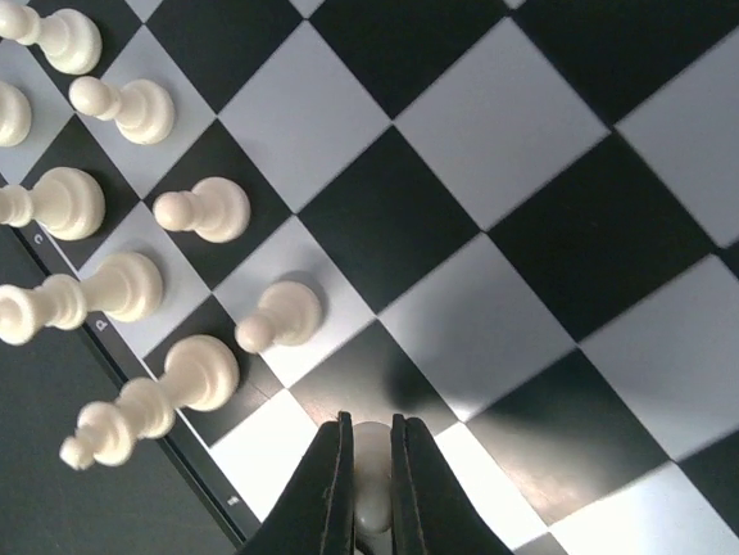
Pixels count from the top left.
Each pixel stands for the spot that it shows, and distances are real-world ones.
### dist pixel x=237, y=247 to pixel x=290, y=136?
around 30 mm

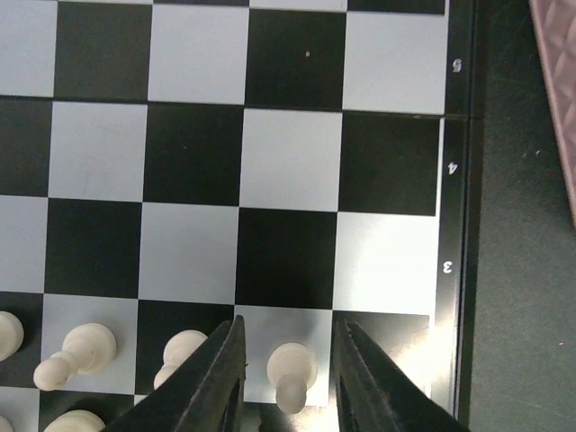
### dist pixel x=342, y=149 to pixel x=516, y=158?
around 67 mm

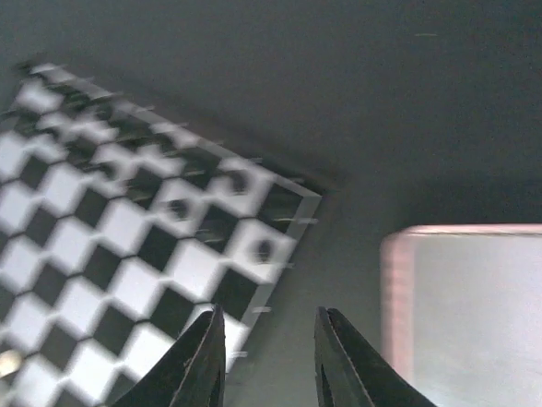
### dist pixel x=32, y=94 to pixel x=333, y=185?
around 255 mm

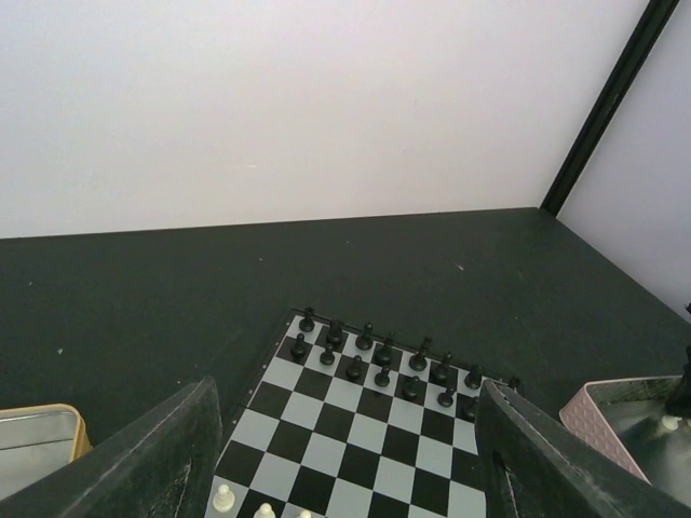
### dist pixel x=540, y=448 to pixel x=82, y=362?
around 449 mm

